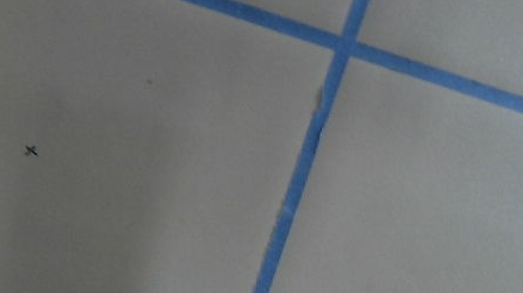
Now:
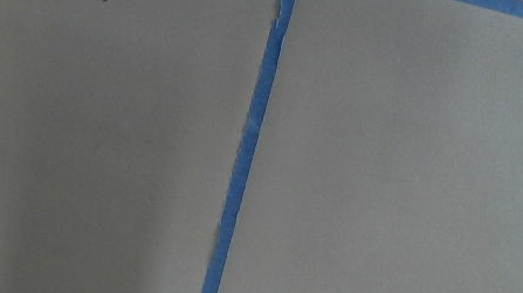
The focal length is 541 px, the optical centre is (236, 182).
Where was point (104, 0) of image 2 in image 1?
[149, 81]
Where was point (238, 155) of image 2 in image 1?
[271, 240]
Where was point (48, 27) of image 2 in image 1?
[92, 104]
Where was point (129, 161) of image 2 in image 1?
[163, 240]
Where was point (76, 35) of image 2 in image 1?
[119, 114]
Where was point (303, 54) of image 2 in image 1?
[341, 145]
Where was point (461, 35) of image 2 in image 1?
[493, 137]
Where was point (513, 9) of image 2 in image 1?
out of view
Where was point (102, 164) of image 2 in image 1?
[136, 241]
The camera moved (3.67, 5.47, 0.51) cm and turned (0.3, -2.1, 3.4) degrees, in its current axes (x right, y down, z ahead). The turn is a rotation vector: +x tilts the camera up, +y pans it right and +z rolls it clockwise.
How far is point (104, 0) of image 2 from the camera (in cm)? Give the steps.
Same point in image 1: (149, 81)
Lens distortion: small
Corrected for the turn = (149, 81) rotated by (-0.3, 2.1, -3.4) degrees = (164, 89)
Parallax in y = 89 - 0 = 89 px
Pixels from centre = 89 - 182 = -93 px
Depth = (focal length * move down - pixels from centre * move ahead) / parallax = (541 * 5.47 - (-93) * 0.51) / 89 = (2959.27 - (-47.43)) / 89 = 3006.7 / 89 = 33.8 cm
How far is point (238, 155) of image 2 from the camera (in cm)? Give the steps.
Same point in image 1: (271, 240)
Lens distortion: small
Corrected for the turn = (271, 240) rotated by (-0.3, 2.1, -3.4) degrees = (294, 240)
Parallax in y = 240 - 155 = 85 px
Pixels from centre = 240 - 182 = 58 px
Depth = (focal length * move down - pixels from centre * move ahead) / parallax = (541 * 5.47 - 58 * 0.51) / 85 = (2959.27 - 29.58) / 85 = 2929.69 / 85 = 34.5 cm
